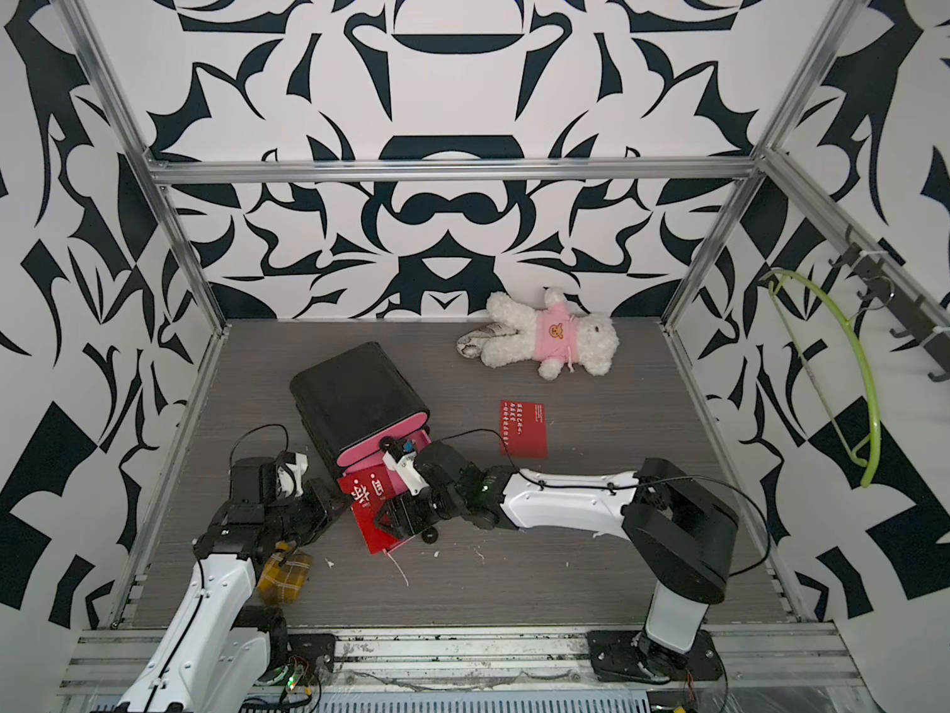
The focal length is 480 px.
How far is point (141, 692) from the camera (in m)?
0.43
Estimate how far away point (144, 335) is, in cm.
97.5
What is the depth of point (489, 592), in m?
0.83
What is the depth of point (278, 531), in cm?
68.7
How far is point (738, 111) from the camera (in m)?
0.88
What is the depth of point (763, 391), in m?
0.95
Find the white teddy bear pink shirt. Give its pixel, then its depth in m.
(560, 335), 1.093 m
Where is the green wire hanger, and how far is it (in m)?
(858, 459), 0.701 m
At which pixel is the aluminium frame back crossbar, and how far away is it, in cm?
(158, 168), 93.0 cm
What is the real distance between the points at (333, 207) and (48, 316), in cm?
54.9
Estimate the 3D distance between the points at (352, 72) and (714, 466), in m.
1.03
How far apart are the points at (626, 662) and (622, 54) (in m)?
0.99
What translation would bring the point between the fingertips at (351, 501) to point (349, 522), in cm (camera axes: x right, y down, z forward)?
0.0, 3.1, -1.5
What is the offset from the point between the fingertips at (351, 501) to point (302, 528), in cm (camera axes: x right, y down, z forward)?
-5.7, 1.1, -10.7
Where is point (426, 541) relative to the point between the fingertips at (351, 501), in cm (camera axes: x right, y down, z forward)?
13.0, 7.6, 1.7
